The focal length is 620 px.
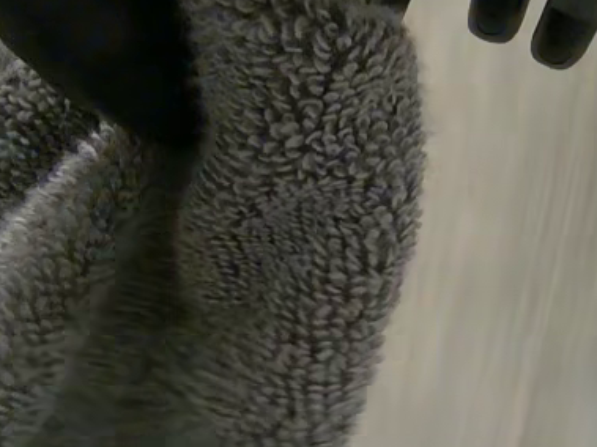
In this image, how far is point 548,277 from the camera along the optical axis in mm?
559

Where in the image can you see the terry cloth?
[270, 224]

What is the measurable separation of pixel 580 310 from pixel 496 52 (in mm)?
263

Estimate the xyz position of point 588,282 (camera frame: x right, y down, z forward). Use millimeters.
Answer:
(254, 52, 538)

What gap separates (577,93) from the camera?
0.561 meters

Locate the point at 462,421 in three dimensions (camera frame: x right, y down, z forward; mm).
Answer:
(156, 188, 592)

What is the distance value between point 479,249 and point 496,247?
1.7 cm

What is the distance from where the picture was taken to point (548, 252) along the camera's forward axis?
0.561m

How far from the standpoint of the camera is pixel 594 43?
1.825 ft

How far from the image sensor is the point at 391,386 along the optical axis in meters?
0.642

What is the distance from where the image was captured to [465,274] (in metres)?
0.607

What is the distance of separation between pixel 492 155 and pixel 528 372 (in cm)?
20.8

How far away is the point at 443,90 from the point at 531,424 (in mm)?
337

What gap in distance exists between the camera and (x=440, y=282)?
62.2 centimetres

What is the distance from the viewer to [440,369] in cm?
61.1
